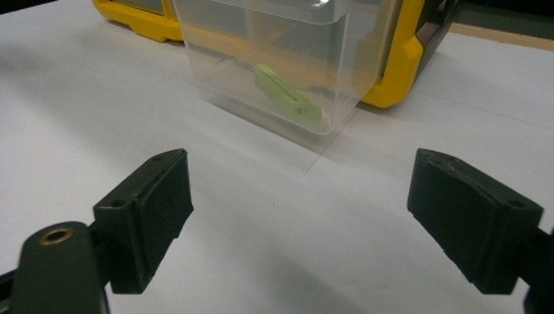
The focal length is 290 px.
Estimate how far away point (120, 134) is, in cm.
20.6
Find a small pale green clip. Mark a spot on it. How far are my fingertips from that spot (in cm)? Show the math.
Where the fingertips would meet: at (298, 173), depth ≈ 11.2 cm
Small pale green clip: at (301, 107), depth ≈ 15.9 cm
Forward = object depth - fingertip depth = 15.9 - 11.2 = 4.7 cm
Right of the fingertips ≈ 0.5 cm
Down from the fingertips ≈ -3.4 cm
Distance = √(forward² + right² + down²) = √(4.7² + 0.5² + (-3.4)²) = 5.8 cm
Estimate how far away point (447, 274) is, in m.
0.130
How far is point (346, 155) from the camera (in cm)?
18.7
